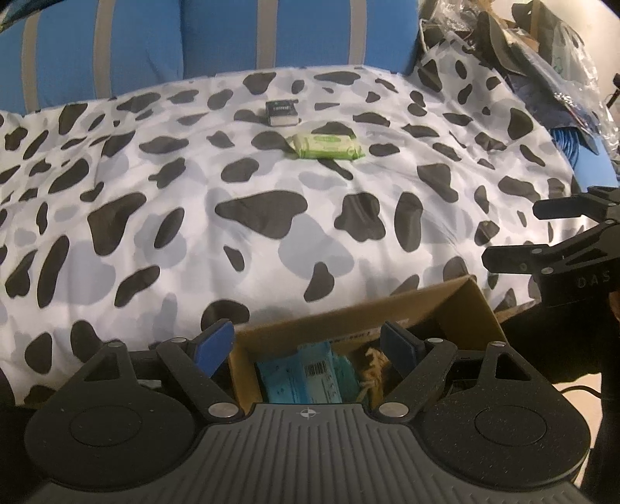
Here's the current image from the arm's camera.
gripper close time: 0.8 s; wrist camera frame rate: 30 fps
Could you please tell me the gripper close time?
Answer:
0.8 s
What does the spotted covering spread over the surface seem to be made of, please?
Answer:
Fabric
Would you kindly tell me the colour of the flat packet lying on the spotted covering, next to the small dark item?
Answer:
Light green
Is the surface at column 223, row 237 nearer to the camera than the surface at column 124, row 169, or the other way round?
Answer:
the surface at column 223, row 237
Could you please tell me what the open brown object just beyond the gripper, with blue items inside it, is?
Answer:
A cardboard box
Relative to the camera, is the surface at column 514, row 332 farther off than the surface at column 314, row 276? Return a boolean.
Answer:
true
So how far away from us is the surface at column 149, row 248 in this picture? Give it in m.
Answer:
about 0.281 meters
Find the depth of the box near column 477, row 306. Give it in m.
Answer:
about 0.277 meters
